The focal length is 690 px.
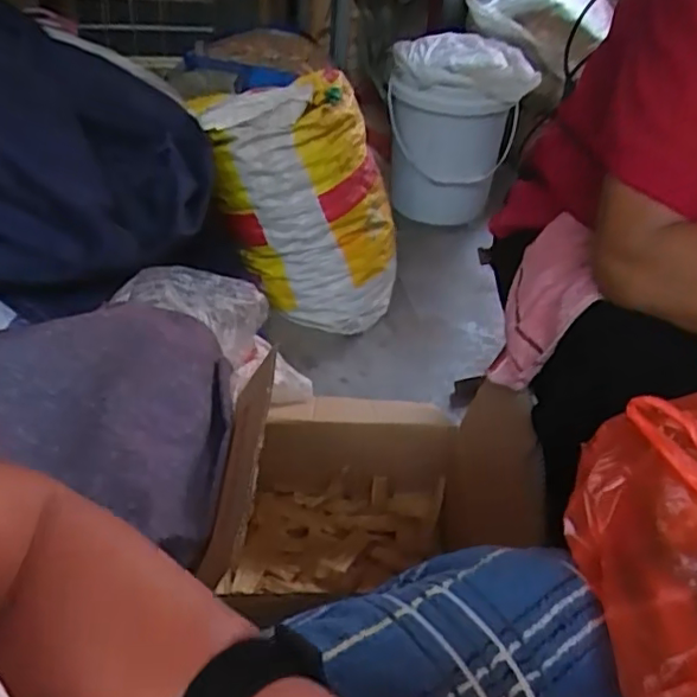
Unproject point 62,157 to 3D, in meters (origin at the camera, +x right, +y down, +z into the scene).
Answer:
(-0.355, -0.237, 0.859)

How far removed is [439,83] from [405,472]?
35.77 inches

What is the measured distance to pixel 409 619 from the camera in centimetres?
38.1

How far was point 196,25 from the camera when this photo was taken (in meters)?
1.910

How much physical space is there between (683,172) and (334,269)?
73.0 centimetres

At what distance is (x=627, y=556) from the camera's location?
14.68 inches

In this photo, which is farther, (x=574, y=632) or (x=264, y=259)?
(x=264, y=259)

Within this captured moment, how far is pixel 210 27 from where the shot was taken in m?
1.947

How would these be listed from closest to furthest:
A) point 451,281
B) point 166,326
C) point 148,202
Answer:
point 166,326 → point 148,202 → point 451,281

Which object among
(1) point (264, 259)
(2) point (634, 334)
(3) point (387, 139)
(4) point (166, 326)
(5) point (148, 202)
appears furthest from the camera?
(3) point (387, 139)

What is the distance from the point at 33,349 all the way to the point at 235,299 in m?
0.259

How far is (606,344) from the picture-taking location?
0.617 m

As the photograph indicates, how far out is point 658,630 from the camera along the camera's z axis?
0.338 m

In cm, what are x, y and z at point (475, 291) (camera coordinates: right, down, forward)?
(25.8, -11.6, 140.2)

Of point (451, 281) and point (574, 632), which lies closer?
point (574, 632)

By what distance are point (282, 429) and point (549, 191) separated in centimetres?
43.2

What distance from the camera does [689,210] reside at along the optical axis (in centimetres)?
58.1

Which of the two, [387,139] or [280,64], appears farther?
[387,139]

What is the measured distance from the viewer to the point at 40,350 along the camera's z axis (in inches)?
30.36

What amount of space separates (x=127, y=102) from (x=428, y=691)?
0.958m

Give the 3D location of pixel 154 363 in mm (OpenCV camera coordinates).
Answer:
(-218, 17, 780)

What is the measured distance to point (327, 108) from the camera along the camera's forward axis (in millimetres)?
1130

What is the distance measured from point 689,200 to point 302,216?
712mm
